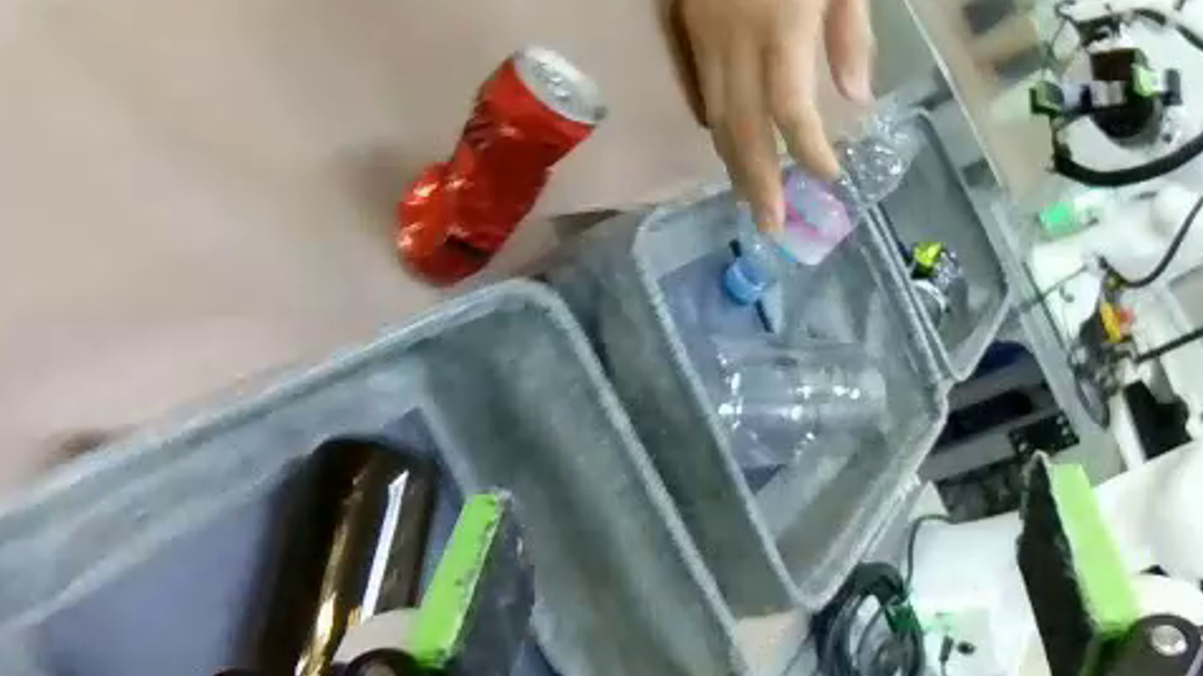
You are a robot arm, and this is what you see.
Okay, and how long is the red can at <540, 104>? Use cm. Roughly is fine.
13 centimetres

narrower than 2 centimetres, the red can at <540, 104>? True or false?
false

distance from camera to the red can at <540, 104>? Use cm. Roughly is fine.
39 centimetres

